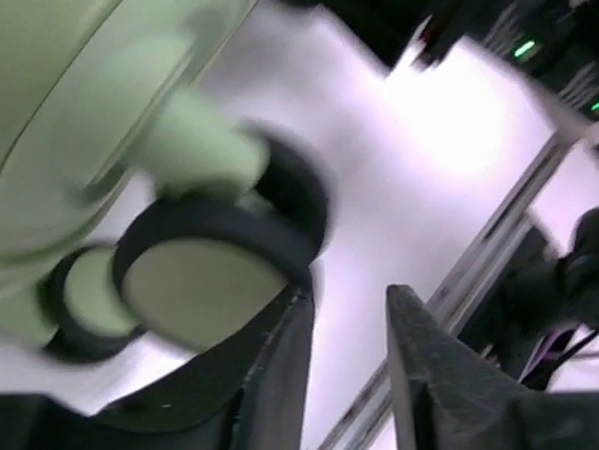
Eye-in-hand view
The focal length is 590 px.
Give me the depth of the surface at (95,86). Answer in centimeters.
14.6cm
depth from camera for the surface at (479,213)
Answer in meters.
0.564m
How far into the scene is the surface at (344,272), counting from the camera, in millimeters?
449mm
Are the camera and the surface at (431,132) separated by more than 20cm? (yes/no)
yes
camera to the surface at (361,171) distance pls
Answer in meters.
0.494m
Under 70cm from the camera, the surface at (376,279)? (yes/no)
yes
